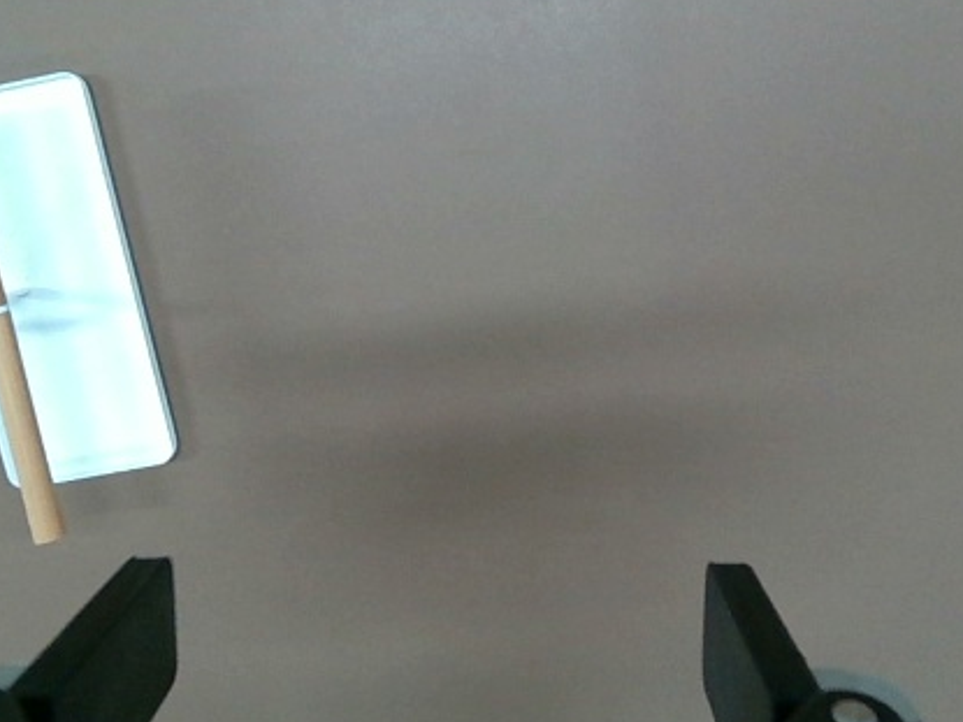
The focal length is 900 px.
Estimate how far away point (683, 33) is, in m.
0.51
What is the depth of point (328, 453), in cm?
54.9
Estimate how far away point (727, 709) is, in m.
0.13
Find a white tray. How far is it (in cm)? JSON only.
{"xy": [31, 131], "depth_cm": 52.3}
